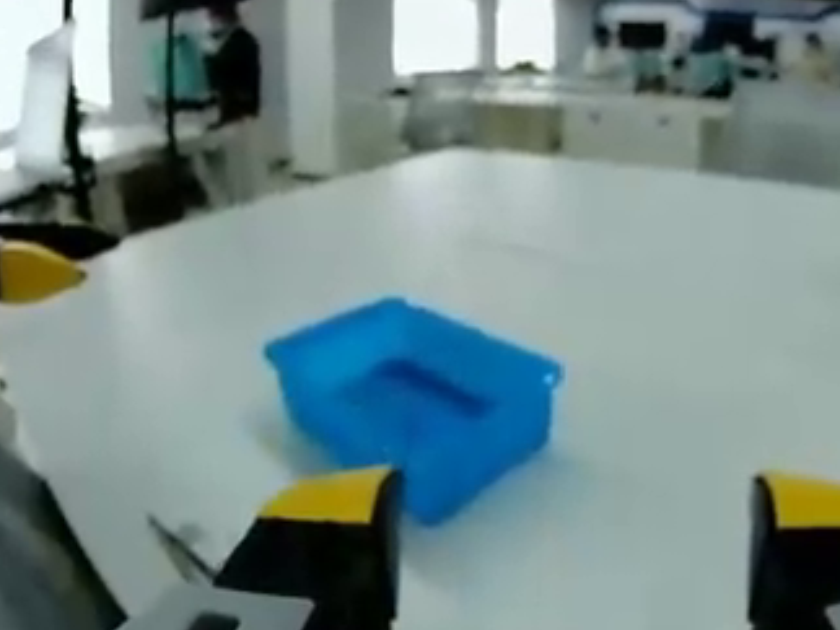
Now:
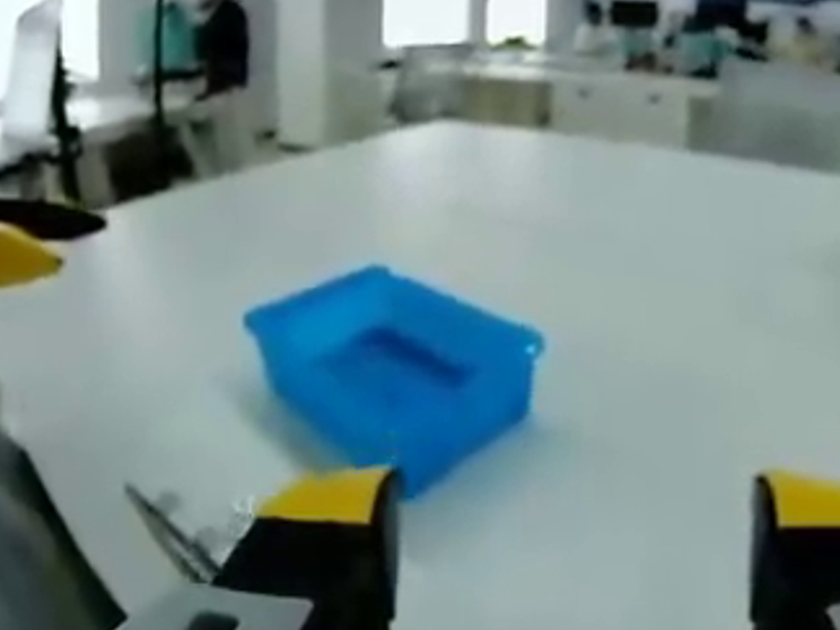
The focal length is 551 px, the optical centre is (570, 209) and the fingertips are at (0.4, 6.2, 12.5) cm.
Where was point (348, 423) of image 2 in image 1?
[368, 454]
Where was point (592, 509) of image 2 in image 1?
[609, 535]
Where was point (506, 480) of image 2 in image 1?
[525, 510]
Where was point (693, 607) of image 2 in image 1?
out of view
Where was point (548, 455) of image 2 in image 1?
[565, 484]
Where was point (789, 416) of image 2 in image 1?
[801, 435]
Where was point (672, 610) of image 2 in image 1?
out of view
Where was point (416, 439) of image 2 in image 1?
[435, 469]
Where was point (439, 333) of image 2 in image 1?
[457, 363]
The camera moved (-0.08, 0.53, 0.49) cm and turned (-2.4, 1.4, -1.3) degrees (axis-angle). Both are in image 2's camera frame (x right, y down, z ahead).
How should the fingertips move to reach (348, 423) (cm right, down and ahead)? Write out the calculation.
Match in image 1: (368, 454)
Lens distortion: too large to triangulate
Depth ≈ 25.8 cm
Right of the camera ≈ -11.7 cm
Down from the camera ≈ 11.3 cm
From the fingertips = (right, down, depth) − fingertips = (-11.7, 11.3, 25.8) − (0.4, 6.2, 12.5) = (-12.1, 5.1, 13.3) cm
If I closed now, would that point be between the fingertips? no
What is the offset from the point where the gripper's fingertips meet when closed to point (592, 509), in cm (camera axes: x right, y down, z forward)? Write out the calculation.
Match in image 1: (609, 535)
Lens distortion: too large to triangulate
Depth ≈ 25.5 cm
Right of the camera ≈ 1.1 cm
Down from the camera ≈ 15.5 cm
From the fingertips = (right, down, depth) − fingertips = (1.1, 15.5, 25.5) − (0.4, 6.2, 12.5) = (0.7, 9.3, 13.0) cm
If I closed now, would that point be between the fingertips? no
